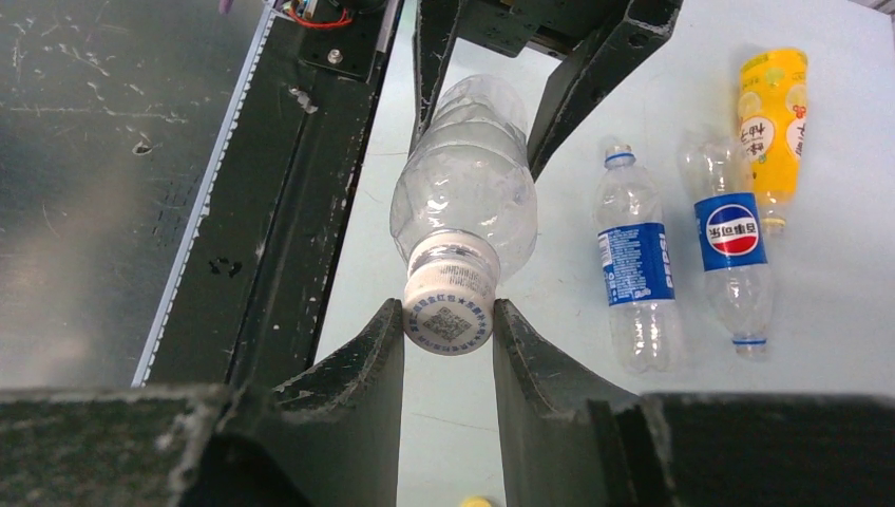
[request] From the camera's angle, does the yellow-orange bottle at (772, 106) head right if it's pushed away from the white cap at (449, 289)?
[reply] yes
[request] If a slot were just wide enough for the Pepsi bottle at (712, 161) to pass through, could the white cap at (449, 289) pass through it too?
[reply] yes
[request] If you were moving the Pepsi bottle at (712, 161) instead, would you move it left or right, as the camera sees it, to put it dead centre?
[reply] left
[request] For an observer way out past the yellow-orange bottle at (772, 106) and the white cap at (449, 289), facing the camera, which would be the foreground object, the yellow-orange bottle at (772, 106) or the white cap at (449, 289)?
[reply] the yellow-orange bottle
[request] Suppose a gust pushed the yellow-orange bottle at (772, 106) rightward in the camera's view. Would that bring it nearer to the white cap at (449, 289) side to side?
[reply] no
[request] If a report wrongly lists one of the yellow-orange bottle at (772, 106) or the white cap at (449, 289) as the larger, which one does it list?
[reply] the white cap
